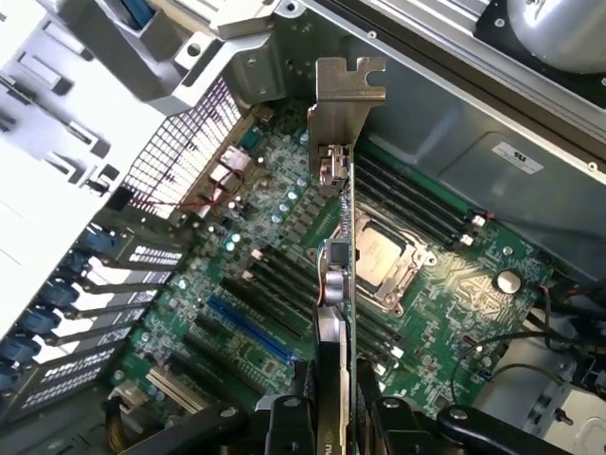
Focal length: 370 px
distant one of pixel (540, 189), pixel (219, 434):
pixel (540, 189)
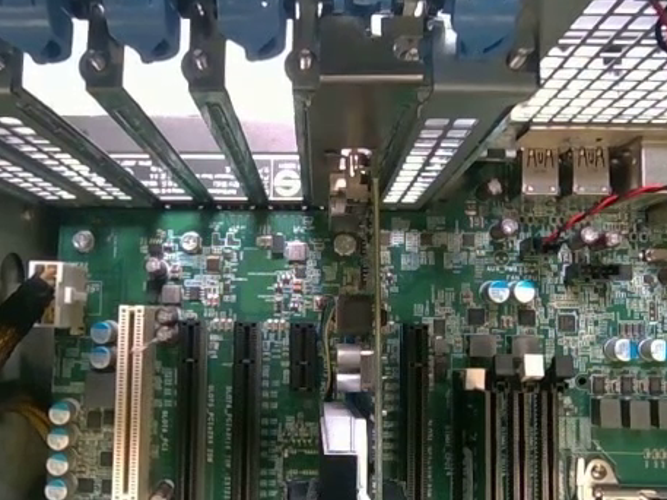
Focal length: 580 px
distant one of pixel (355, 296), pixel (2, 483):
pixel (2, 483)
